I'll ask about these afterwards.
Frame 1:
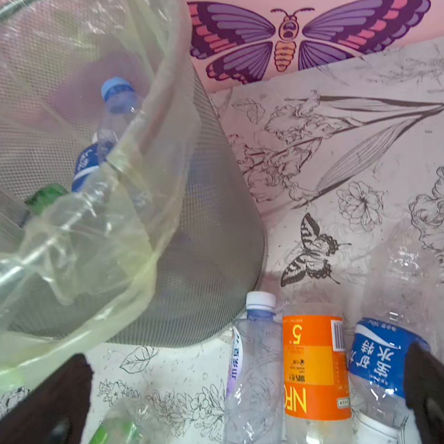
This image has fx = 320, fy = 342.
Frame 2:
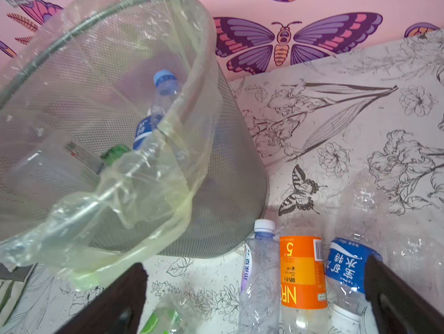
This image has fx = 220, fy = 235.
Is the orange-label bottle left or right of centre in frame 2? right
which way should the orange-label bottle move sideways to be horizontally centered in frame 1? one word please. left
